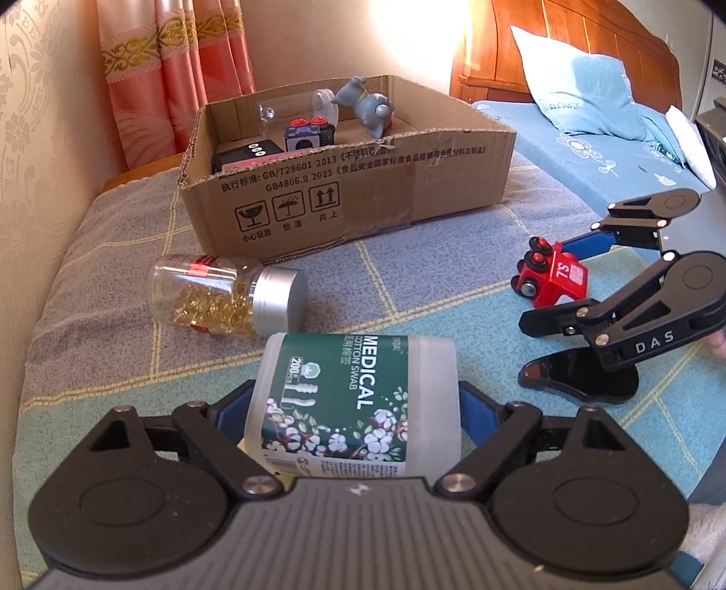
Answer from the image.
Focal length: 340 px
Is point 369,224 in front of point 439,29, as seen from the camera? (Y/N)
Y
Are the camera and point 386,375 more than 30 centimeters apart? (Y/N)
N
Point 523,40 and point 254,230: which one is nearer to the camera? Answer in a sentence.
That's point 254,230.
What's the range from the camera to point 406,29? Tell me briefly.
Roughly 84.8 centimeters from the viewpoint.
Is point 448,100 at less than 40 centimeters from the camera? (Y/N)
Y
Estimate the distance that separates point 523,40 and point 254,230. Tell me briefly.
Around 116.2 centimeters, point to point.
